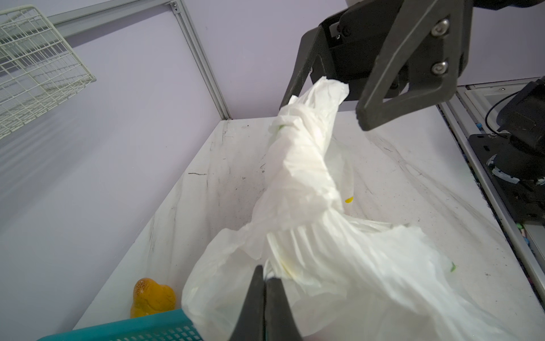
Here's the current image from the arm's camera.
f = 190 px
Measured from the camera, point x=448, y=56 is 10 cm away.
The direct distance between point x=371, y=117 and point x=448, y=56 works out to 6 cm.
From the viewpoint of this photo, point x=371, y=117 is 10 cm away.
When point x=412, y=231 and point x=319, y=49 are compared by distance to the camera, the closer is point x=412, y=231.
As far as I can tell, point x=120, y=202 is 46 cm from the camera.
In camera coordinates, point x=169, y=94 has a depth of 58 cm.
